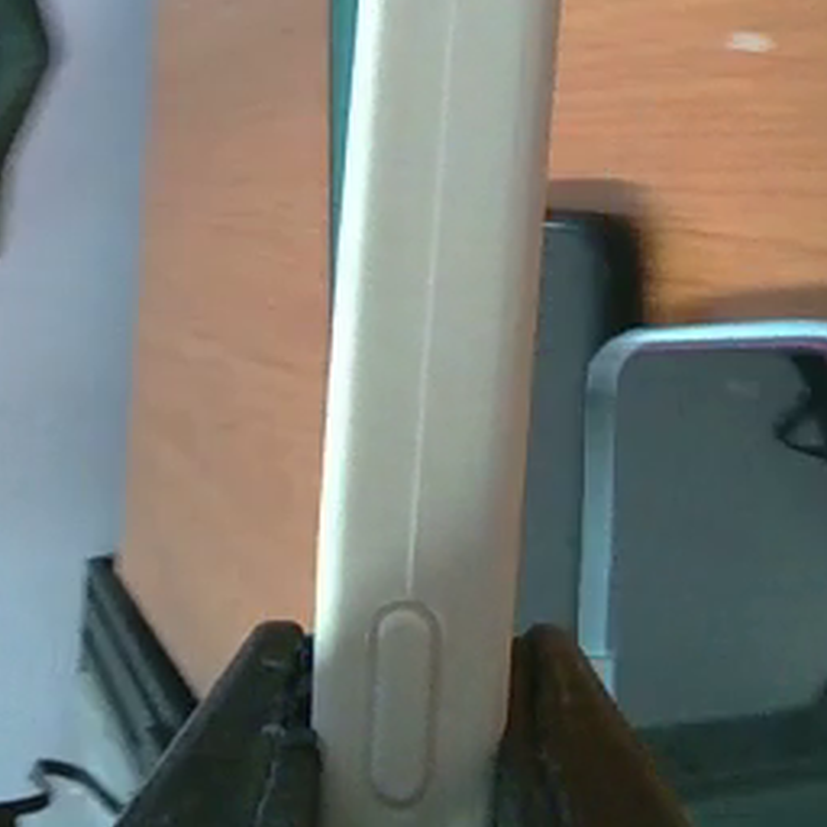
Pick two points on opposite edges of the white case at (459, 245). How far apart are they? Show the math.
Actual size ≈ 1.1 cm
Endpoints: (341, 238), (535, 251)
Apparent size = √((535 − 341)² + (251 − 238)²) = 194 px
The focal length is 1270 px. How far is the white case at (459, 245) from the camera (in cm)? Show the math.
Depth = focal length × actual size / apparent size = 1270 × 1.1 / 194 = 7.2 cm
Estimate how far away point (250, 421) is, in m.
0.494
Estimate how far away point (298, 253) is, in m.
0.451
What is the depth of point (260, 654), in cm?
8.4
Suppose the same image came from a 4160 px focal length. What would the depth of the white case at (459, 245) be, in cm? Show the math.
Depth = focal length × actual size / apparent size = 4160 × 1.1 / 194 = 23.6 cm
